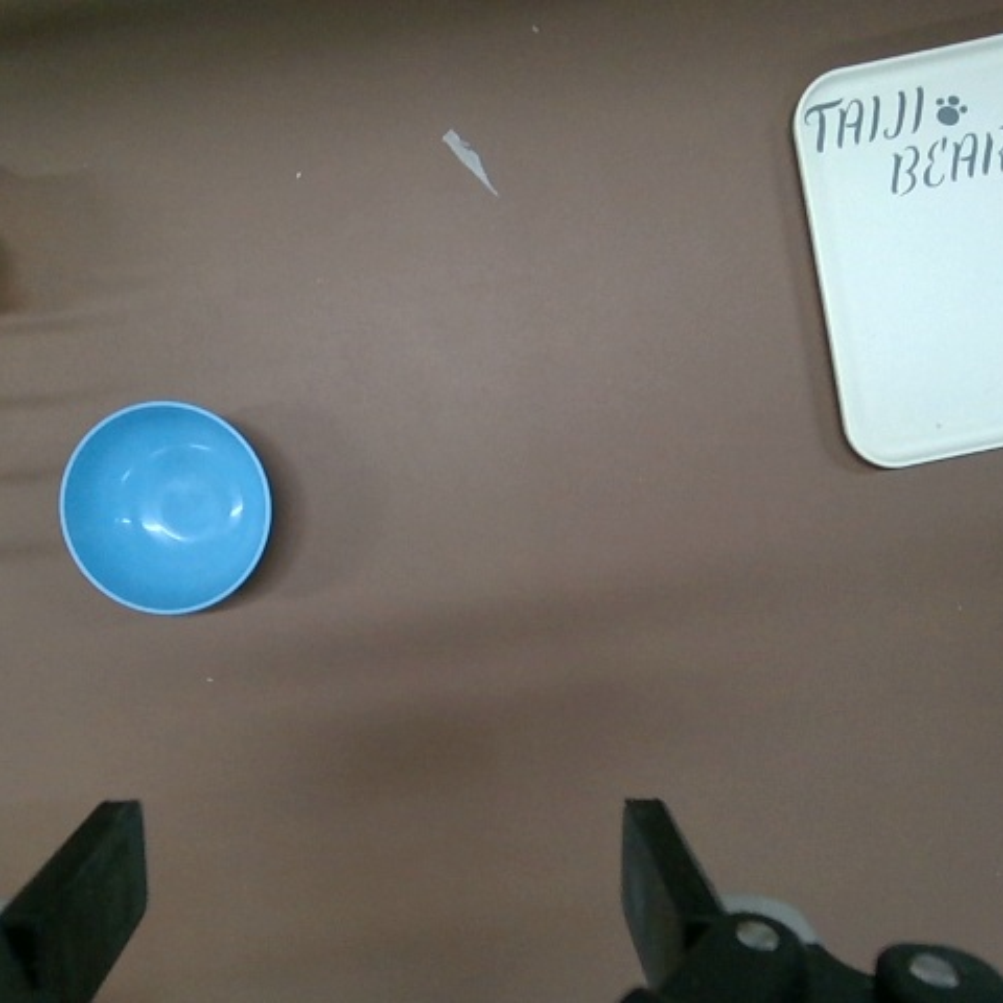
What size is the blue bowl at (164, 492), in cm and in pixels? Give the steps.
Actual size ≈ 13.6 cm
Edge pixels: (165, 402), (165, 613)
Apparent size = 613 − 402 = 211 px
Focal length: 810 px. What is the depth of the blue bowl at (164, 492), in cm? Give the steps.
Distance = focal length × actual size ÷ apparent size = 810 × 13.6 ÷ 211 = 52.2 cm
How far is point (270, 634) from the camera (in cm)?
56.6
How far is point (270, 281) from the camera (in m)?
0.551
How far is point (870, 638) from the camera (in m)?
0.557
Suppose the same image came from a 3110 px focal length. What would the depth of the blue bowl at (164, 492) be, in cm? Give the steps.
Distance = focal length × actual size ÷ apparent size = 3110 × 13.6 ÷ 211 = 200.5 cm
